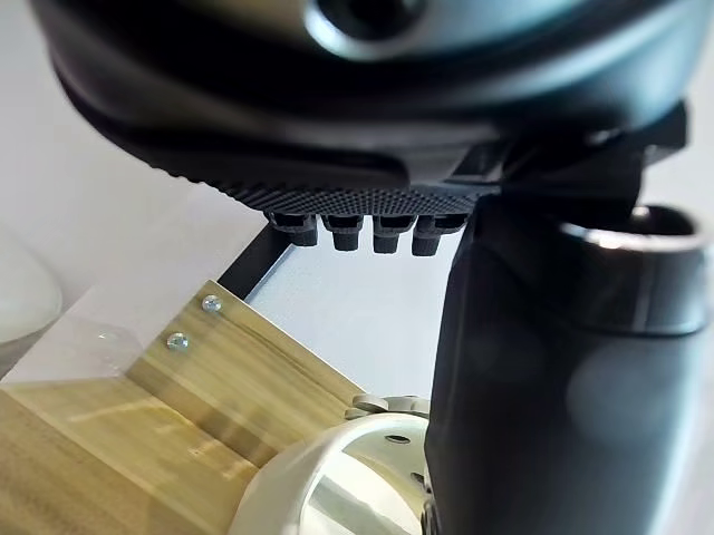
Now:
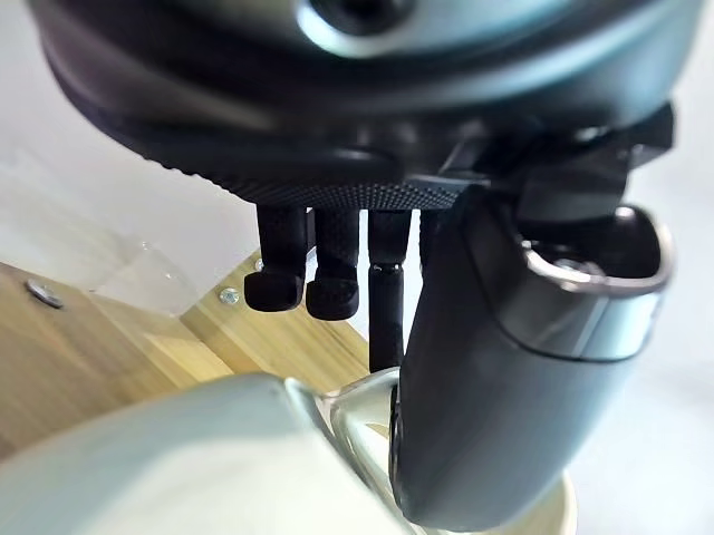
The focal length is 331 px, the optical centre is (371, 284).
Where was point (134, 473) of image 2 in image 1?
out of view
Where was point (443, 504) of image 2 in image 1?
out of view
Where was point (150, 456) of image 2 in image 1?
out of view
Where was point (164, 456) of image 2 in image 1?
out of view
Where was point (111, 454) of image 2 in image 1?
out of view
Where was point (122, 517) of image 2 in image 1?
out of view
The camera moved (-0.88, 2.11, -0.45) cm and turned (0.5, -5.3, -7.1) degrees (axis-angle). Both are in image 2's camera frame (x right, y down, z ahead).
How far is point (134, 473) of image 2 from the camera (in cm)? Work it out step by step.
In image 1: out of view, so can't triangulate
Depth ≈ 7.9 cm
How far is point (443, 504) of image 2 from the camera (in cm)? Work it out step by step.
In image 1: out of view, so can't triangulate
Depth ≈ 6.3 cm
